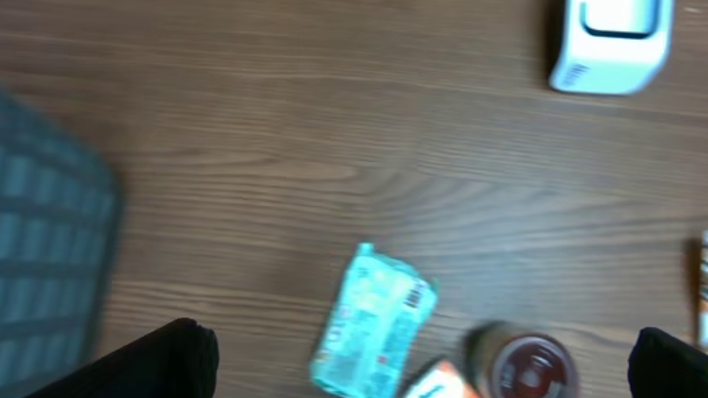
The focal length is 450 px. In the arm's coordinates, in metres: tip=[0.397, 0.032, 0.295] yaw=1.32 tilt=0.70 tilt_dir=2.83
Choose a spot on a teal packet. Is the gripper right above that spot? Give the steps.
Teal packet: at (388, 299)
Where the gripper would land: (397, 313)
Gap right in the image ≈ -0.007 m
Gap up in the image ≈ 0.012 m
Image right, in the arm's axes = (cos(yaw), sin(yaw)) = (cos(1.32), sin(1.32)) = (0.248, 0.969)
Image up, in the arm's axes = (-sin(yaw), cos(yaw)) = (-0.969, 0.248)
Move = gap right × image right + gap up × image up = -0.007 × (0.248, 0.969) + 0.012 × (-0.969, 0.248) = (-0.013, -0.004) m
New position = tip + move = (0.397, 0.032) + (-0.013, -0.004) = (0.384, 0.028) m
Distance to move = √((-0.013)² + (-0.004)²) = 0.014 m
Lined up (within 0.02 m)? 0.014 < 0.02, so yes
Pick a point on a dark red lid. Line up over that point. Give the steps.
Dark red lid: at (534, 378)
Where the gripper would land: (397, 313)
Gap right in the image ≈ 0.094 m
Gap up in the image ≈ -0.041 m
Image right, in the arm's axes = (cos(yaw), sin(yaw)) = (cos(1.32), sin(1.32)) = (0.248, 0.969)
Image up, in the arm's axes = (-sin(yaw), cos(yaw)) = (-0.969, 0.248)
Move = gap right × image right + gap up × image up = 0.094 × (0.248, 0.969) + (-0.041) × (-0.969, 0.248) = (0.063, 0.081) m
New position = tip + move = (0.397, 0.032) + (0.063, 0.081) = (0.460, 0.113) m
Distance to move = √(0.063² + 0.081²) = 0.103 m
Lined up already (within 0.02 m)? 0.103 ≥ 0.02, so no
